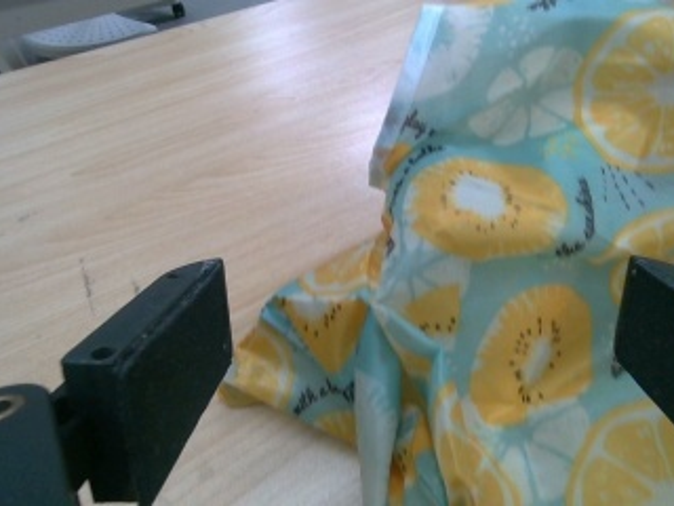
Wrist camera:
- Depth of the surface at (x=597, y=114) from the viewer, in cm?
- The depth is 14cm.
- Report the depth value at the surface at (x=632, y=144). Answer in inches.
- Around 6in.
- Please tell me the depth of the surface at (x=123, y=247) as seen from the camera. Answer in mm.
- It's 255mm away.
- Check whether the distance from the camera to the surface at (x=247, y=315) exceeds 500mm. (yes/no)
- no
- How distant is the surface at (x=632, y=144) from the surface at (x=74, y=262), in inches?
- Just about 10in.
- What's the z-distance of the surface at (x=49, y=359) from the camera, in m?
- The camera is 0.21m from the surface at (x=49, y=359).
